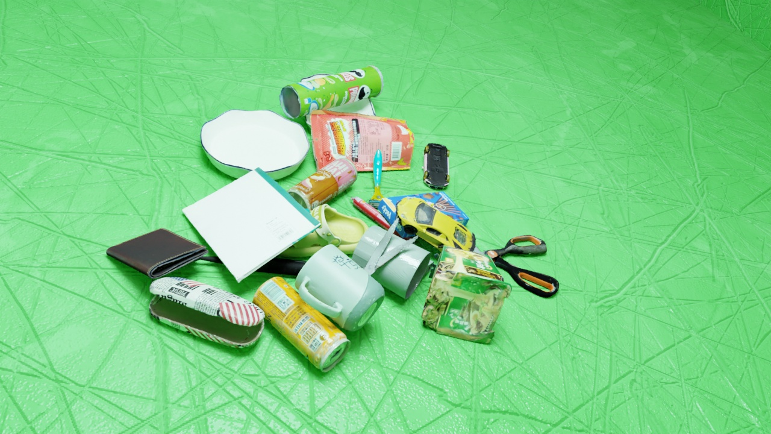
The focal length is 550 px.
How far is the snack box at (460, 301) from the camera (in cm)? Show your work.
Edge pixels: (480, 254), (455, 337)
Actual size across the view ≈ 13.6 cm
Apparent size = √((480 - 455)² + (337 - 254)²) = 87 px
Distance from the camera = focal length · actual size / apparent size = 550 · 13.6 / 87 = 86.0 cm
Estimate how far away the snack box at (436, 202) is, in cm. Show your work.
Edge pixels: (386, 223), (463, 212)
Actual size across the view ≈ 14.4 cm
Apparent size = √((463 - 386)² + (223 - 212)²) = 78 px
Distance from the camera = focal length · actual size / apparent size = 550 · 14.4 / 78 = 101.5 cm
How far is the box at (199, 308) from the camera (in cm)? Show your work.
Edge pixels: (149, 290), (263, 328)
Actual size across the view ≈ 16.3 cm
Apparent size = √((263 - 149)² + (328 - 290)²) = 120 px
Distance from the camera = focal length · actual size / apparent size = 550 · 16.3 / 120 = 74.7 cm
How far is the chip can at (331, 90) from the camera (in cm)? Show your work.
Edge pixels: (280, 104), (382, 76)
Actual size across the view ≈ 22.6 cm
Apparent size = √((382 - 280)² + (104 - 76)²) = 106 px
Distance from the camera = focal length · actual size / apparent size = 550 · 22.6 / 106 = 117.3 cm
